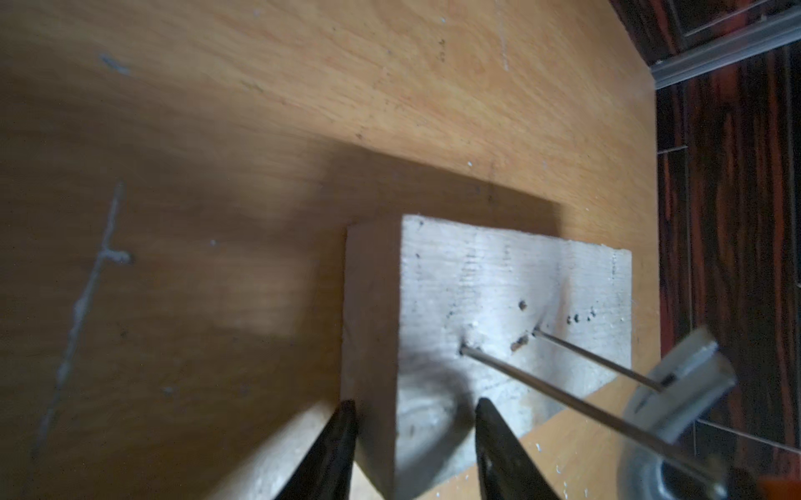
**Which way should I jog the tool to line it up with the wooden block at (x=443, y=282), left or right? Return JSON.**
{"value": "right"}

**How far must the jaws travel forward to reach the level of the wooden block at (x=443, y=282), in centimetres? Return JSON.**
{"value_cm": 1.2}

